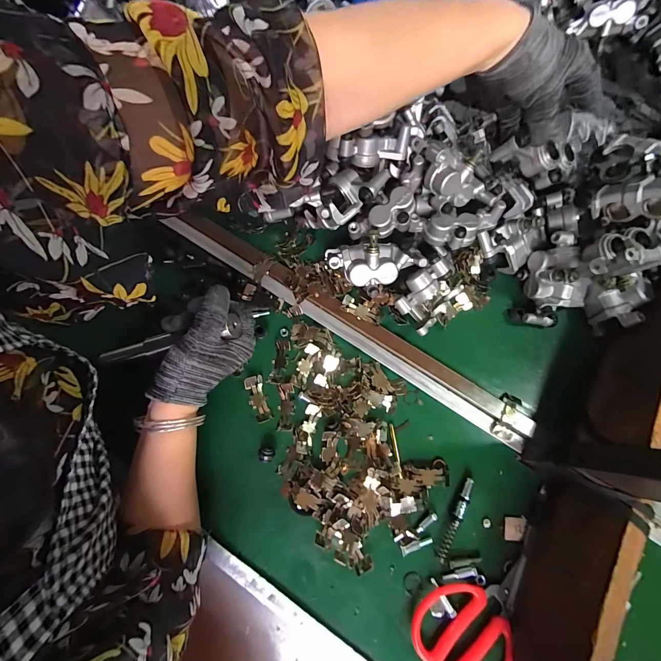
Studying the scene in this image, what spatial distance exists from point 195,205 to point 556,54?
0.410 meters

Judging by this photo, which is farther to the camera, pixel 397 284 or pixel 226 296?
pixel 397 284

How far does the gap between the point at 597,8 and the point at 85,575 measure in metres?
0.920

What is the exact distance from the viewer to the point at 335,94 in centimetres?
21.1

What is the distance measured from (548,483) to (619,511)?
0.241 ft

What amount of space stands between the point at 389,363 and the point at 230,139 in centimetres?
28.5

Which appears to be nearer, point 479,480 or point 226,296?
point 226,296

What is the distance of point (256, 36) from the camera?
0.177 m

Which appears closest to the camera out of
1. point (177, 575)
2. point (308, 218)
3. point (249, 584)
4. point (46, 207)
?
point (46, 207)

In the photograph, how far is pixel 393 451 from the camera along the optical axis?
1.193 ft

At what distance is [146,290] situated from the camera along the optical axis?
8.02 inches

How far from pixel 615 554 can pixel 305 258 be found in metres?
0.412

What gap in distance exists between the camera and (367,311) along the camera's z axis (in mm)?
403

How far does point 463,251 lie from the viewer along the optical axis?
17.20 inches

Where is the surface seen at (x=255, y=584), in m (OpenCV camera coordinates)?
(-0.074, 0.251, 0.322)

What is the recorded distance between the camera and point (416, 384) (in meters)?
0.389

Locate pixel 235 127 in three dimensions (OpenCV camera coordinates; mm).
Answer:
(-55, -118, 190)

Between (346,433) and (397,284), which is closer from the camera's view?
(346,433)

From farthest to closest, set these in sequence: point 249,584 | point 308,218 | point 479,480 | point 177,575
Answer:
point 308,218 → point 479,480 → point 249,584 → point 177,575

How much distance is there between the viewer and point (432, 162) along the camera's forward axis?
1.175 ft

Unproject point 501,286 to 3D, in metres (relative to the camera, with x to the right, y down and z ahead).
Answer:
(0.231, -0.059, 0.442)

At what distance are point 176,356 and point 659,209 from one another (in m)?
0.531

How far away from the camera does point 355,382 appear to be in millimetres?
381
